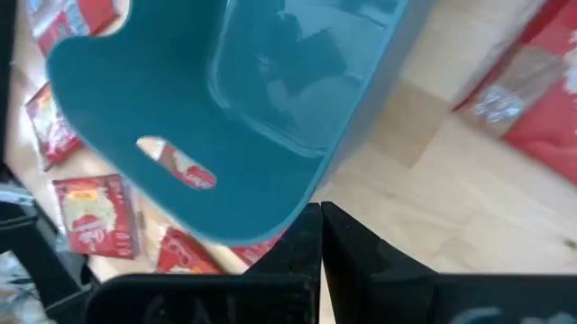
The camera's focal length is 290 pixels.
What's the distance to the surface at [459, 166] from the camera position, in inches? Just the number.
7.0
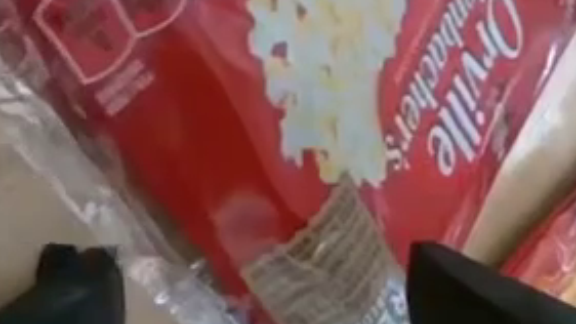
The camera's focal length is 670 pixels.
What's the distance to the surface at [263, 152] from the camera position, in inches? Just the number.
4.0
